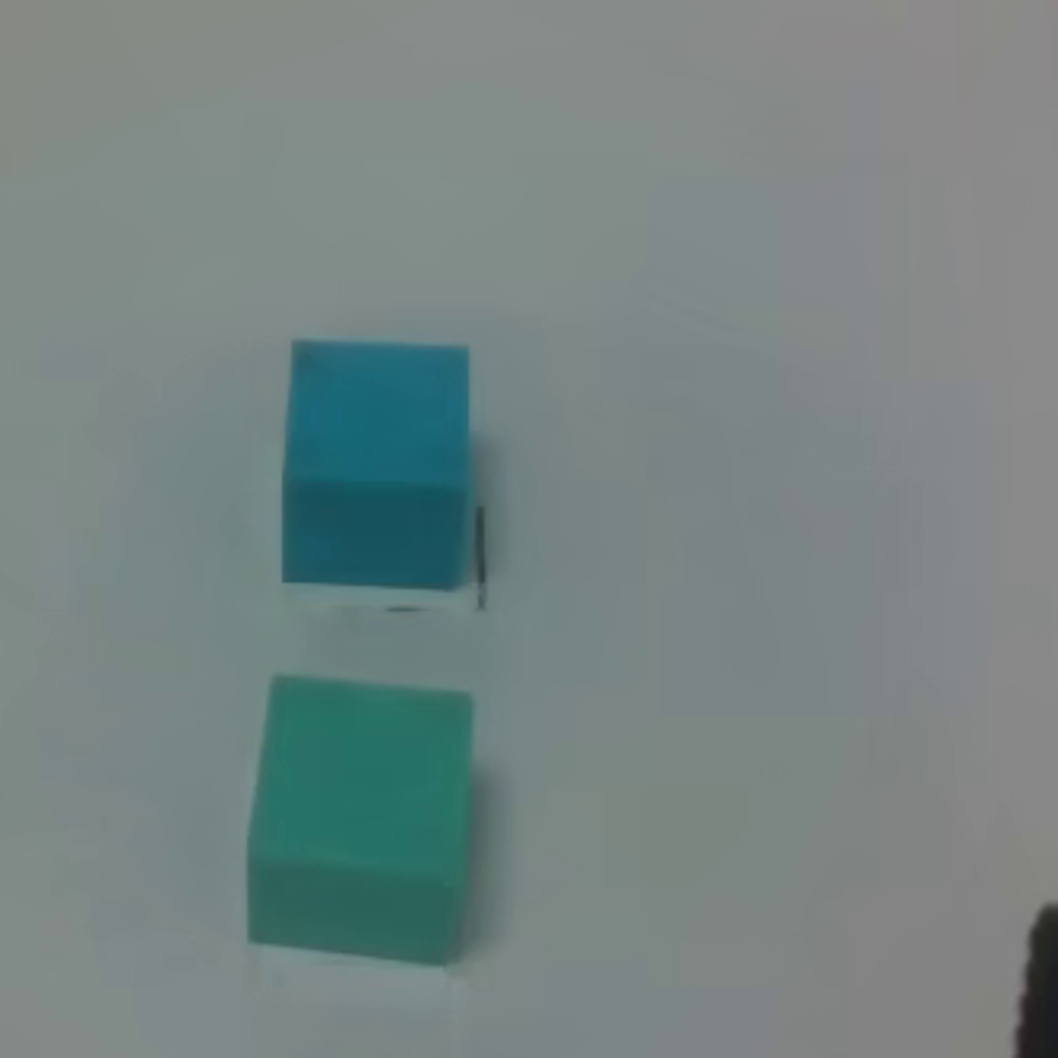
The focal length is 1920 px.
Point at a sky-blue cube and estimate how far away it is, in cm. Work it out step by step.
Pixel: (378, 451)
Opposite edges: (376, 343), (376, 584)
Apparent span = 584 - 343 = 241 px
True span ≈ 5.4 cm
Depth = focal length * true span / apparent span = 1920 * 5.4 / 241 = 43.0 cm
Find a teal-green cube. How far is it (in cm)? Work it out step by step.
Pixel: (362, 787)
Opposite edges: (349, 953), (375, 685)
Apparent span = sqrt((375 - 349)^2 + (953 - 685)^2) = 269 px
True span ≈ 5.3 cm
Depth = focal length * true span / apparent span = 1920 * 5.3 / 269 = 37.8 cm
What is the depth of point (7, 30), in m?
0.565
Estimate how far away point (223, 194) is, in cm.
52.2
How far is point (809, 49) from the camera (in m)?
0.558
